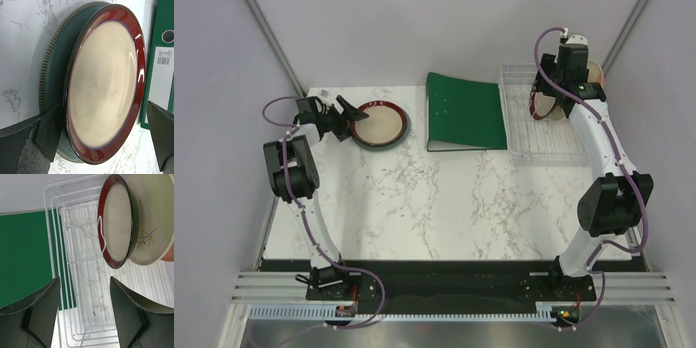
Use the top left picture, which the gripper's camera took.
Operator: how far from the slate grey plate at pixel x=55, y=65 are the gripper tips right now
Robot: 0.062 m
